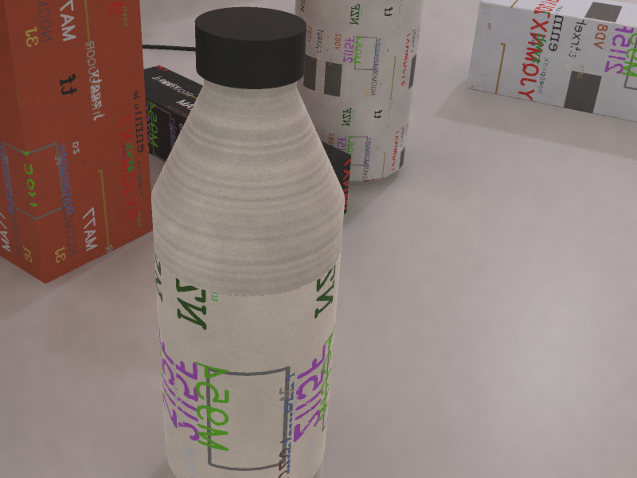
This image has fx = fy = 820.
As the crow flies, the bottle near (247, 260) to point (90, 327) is 179 mm.
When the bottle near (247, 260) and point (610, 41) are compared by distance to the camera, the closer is the bottle near (247, 260).
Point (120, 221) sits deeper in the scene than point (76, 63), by 60 mm.
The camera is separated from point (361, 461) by 316 mm.
